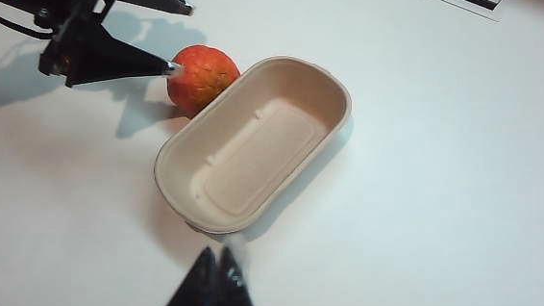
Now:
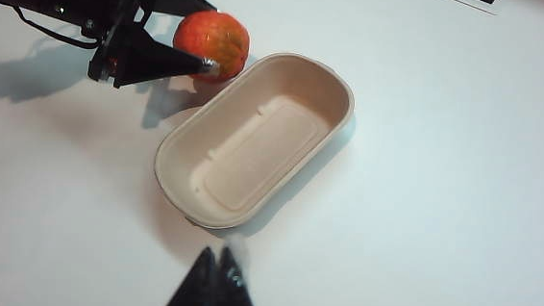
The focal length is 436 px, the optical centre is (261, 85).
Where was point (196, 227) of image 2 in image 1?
[198, 232]
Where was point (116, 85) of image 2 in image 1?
moved
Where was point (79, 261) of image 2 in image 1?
[78, 264]
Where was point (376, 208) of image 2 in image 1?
[376, 214]
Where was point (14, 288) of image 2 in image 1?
[14, 290]
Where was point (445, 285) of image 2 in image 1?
[444, 292]
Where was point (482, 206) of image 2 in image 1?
[483, 213]
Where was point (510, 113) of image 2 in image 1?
[511, 120]
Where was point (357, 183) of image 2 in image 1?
[357, 189]
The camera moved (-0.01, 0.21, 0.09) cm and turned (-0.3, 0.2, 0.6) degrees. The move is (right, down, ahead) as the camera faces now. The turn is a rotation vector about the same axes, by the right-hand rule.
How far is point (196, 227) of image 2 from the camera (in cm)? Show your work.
Same point in image 1: (198, 232)
Lens distortion: small
Without the rotation = (198, 232) rotated by (0.3, -0.2, -0.6) degrees = (198, 230)
Shift in y = 230 − 227 = 3 px, too small to triangulate
Estimated depth ≈ 39.3 cm
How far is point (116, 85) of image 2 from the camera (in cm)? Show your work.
Same point in image 1: it moved, so can't triangulate
Estimated depth ≈ 38.2 cm
